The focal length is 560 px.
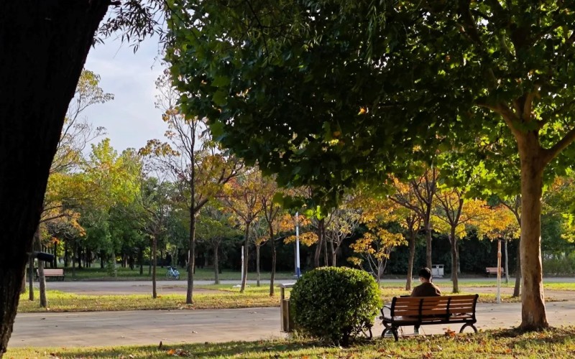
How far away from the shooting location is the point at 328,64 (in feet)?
23.6

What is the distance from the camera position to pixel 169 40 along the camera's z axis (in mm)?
6707

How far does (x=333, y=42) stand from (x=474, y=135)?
17.9ft

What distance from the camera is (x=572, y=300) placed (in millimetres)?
21453

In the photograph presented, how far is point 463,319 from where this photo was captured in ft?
35.1

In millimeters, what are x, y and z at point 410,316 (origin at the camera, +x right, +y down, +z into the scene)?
(2223, 2483, 10094)

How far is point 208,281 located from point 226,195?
17.3 metres

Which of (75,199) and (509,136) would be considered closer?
(509,136)

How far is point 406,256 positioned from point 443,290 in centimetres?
2215

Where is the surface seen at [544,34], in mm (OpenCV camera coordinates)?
(4256, -2399, 9219)

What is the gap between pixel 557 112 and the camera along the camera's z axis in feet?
32.0

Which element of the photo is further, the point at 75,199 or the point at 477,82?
the point at 75,199

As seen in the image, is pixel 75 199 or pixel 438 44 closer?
pixel 438 44

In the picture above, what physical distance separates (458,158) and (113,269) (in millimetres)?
39964

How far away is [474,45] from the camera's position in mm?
8508

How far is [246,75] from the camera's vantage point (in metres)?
7.11

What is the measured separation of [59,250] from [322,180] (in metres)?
56.5

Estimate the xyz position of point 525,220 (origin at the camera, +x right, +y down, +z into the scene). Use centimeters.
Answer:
(436, 75, 1023)

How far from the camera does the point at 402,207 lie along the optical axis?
25031 millimetres

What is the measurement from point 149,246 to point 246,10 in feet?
171

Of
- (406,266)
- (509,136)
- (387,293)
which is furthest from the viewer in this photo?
(406,266)

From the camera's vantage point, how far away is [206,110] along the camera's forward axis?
317 inches

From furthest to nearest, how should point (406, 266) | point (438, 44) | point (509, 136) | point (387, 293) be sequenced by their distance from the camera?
point (406, 266) > point (387, 293) > point (509, 136) > point (438, 44)
